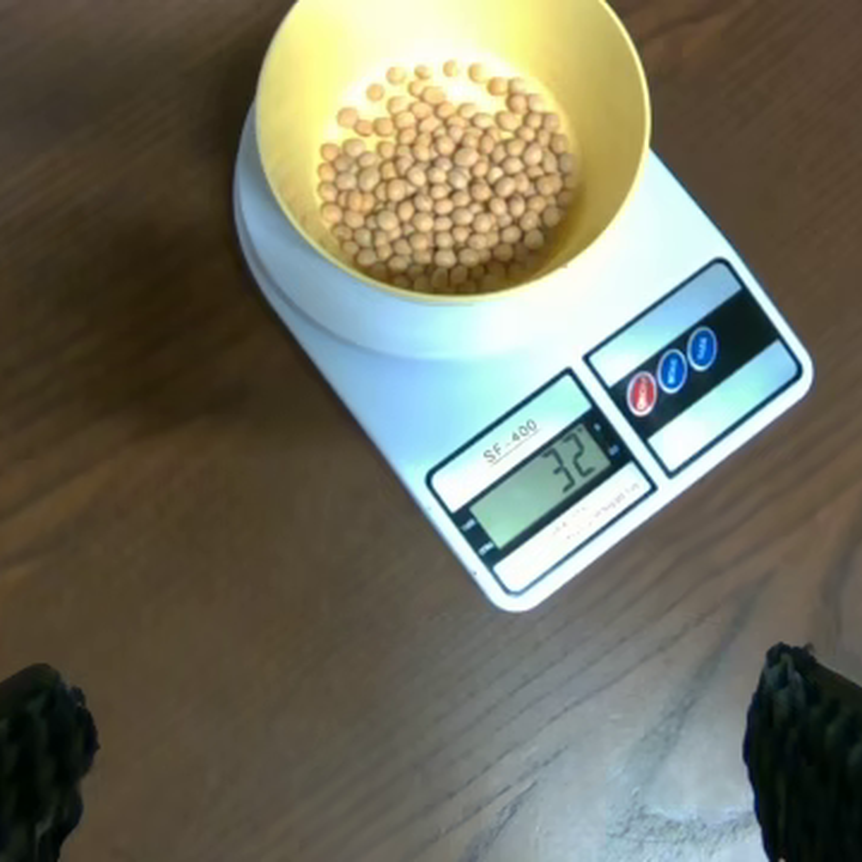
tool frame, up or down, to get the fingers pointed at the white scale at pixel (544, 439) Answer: In the tool frame, pointing straight at the white scale at pixel (544, 439) requires the gripper to move down.
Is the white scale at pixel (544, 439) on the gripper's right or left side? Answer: Right.
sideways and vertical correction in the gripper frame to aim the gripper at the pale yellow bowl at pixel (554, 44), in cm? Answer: Aligning the claw with the pale yellow bowl at pixel (554, 44) in the tool frame takes 4.5 centimetres right and 7.5 centimetres up.
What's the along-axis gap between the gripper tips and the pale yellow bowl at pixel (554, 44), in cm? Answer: 21.8 centimetres forward.
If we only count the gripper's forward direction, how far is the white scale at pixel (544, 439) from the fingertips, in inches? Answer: The white scale at pixel (544, 439) is 7.2 inches ahead.
